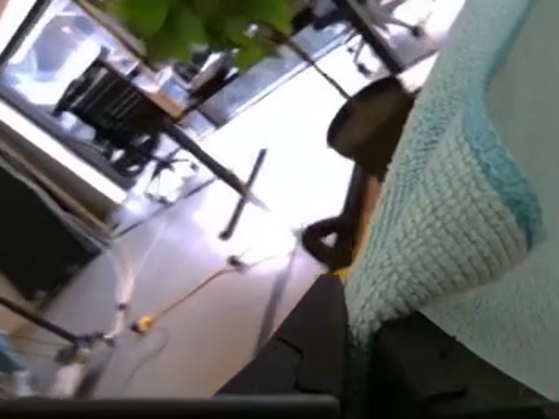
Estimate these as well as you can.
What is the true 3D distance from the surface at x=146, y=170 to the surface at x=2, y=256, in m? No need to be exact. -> 1.31 metres
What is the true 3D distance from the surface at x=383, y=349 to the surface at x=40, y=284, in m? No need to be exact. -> 4.63 metres
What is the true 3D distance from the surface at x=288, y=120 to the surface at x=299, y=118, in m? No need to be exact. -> 0.14 metres
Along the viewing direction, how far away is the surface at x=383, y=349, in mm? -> 75 millimetres
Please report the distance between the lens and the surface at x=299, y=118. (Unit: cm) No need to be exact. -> 346 centimetres
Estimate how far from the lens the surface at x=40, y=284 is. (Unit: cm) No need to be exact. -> 422 centimetres
